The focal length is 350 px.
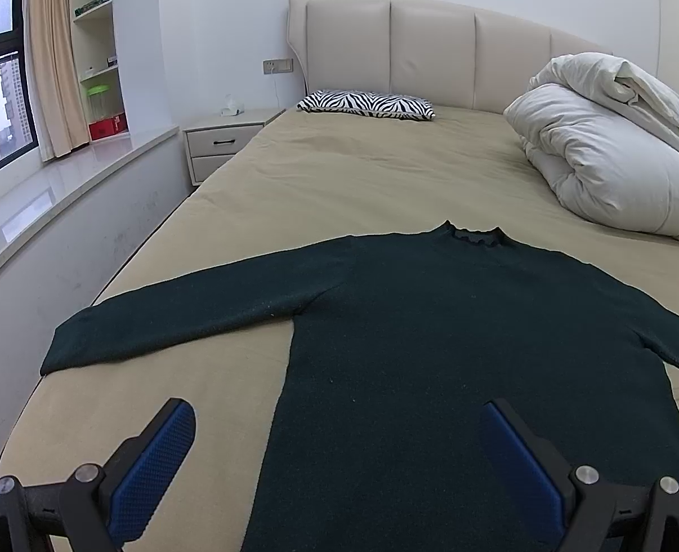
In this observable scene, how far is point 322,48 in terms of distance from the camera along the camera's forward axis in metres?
1.498

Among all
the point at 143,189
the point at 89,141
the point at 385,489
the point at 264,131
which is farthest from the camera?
the point at 89,141

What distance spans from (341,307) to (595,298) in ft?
1.178

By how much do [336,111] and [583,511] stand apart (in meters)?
1.517

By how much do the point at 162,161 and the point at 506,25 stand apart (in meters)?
1.881

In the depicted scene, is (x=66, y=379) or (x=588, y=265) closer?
(x=66, y=379)

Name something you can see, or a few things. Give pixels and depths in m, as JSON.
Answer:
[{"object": "dark green long-sleeved sweater", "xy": [447, 348], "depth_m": 0.325}, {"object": "nightstand", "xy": [221, 142], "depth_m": 1.639}]

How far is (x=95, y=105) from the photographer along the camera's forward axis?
158.2 centimetres

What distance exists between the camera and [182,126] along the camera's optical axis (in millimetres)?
1666

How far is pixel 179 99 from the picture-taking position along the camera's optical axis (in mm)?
1614

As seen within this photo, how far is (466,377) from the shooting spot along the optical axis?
0.297m

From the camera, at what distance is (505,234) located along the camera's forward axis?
1.624 feet

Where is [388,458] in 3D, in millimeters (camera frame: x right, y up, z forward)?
(38, -138, 235)

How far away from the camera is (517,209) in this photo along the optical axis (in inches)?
24.17

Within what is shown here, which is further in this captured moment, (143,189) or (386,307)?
(143,189)

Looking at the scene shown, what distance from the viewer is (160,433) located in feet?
0.275

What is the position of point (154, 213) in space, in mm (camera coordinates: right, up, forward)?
(-910, 321, 1519)

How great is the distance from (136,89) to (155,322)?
1.812 meters
